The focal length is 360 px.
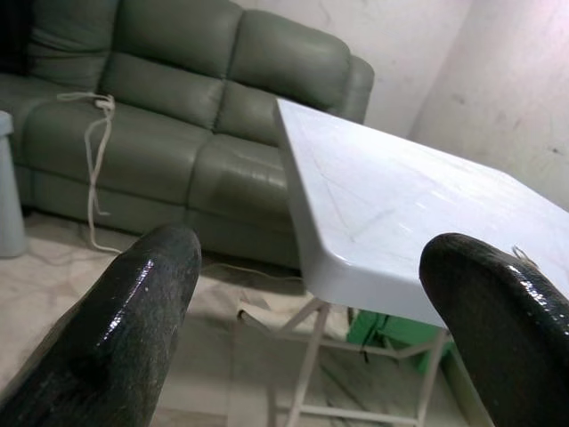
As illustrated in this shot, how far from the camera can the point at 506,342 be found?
68mm

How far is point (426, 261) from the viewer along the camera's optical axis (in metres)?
0.10

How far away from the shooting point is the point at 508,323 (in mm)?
68

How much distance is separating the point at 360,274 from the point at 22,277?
1.07 m

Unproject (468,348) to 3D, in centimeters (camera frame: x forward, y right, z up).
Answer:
(8.1, 4.2, -3.1)

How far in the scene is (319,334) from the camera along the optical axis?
809 mm

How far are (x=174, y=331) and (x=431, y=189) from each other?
2.056 feet

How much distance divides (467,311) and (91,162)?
1.17 meters

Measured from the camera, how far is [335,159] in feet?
1.97

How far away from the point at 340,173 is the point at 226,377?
68.2cm

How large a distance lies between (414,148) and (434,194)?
341 millimetres

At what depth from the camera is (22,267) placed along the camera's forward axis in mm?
1044

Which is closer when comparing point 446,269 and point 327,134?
point 446,269

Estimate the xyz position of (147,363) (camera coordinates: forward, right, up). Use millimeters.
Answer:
(67, -25, -28)

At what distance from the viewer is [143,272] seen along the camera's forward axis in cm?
7.0

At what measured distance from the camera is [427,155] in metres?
0.89

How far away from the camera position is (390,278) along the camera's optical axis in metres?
0.31

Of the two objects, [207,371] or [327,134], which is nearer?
[327,134]

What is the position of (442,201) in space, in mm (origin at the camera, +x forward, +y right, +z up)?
(590, 260, 20)

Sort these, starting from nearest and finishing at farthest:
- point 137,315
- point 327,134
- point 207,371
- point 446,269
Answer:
point 137,315
point 446,269
point 327,134
point 207,371

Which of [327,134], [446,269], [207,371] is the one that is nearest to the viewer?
[446,269]

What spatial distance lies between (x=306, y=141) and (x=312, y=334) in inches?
17.12

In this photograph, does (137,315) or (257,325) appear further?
(257,325)
